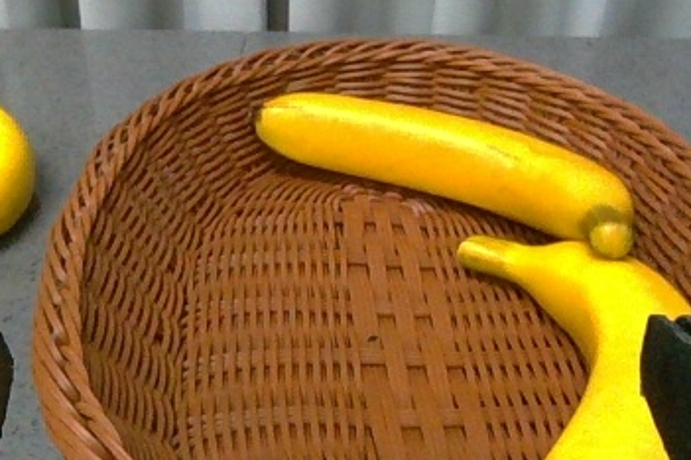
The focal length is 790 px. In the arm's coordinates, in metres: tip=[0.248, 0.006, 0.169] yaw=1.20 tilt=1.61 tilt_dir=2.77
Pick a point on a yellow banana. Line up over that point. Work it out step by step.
Yellow banana: pixel (520, 175)
Going straight down, the gripper lands: below the picture
Offset right in the picture ≈ 0.110 m
Offset up in the picture ≈ 0.221 m
Picture right, in the arm's axes = (cos(yaw), sin(yaw)) = (cos(1.20), sin(1.20)) = (0.362, 0.932)
Picture up, in the arm's axes = (-sin(yaw), cos(yaw)) = (-0.932, 0.362)
Move = offset right × picture right + offset up × picture up = 0.110 × (0.362, 0.932) + 0.221 × (-0.932, 0.362) = (-0.166, 0.183) m
New position = tip + move = (0.248, 0.006) + (-0.166, 0.183) = (0.082, 0.189) m
Distance to move = √((-0.166)² + 0.183²) = 0.247 m
Lined up already (within 0.02 m)? 0.247 ≥ 0.02, so no
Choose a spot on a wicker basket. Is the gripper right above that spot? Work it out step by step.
Wicker basket: pixel (306, 411)
Going straight down, the gripper lands: below the picture
Offset right in the picture ≈ 0.011 m
Offset up in the picture ≈ 0.124 m
Picture right, in the arm's axes = (cos(yaw), sin(yaw)) = (cos(1.20), sin(1.20)) = (0.362, 0.932)
Picture up, in the arm's axes = (-sin(yaw), cos(yaw)) = (-0.932, 0.362)
Move = offset right × picture right + offset up × picture up = 0.011 × (0.362, 0.932) + 0.124 × (-0.932, 0.362) = (-0.112, 0.055) m
New position = tip + move = (0.248, 0.006) + (-0.112, 0.055) = (0.136, 0.061) m
Distance to move = √((-0.112)² + 0.055²) = 0.125 m
Lined up (within 0.02 m)? 0.125 ≥ 0.02, so no
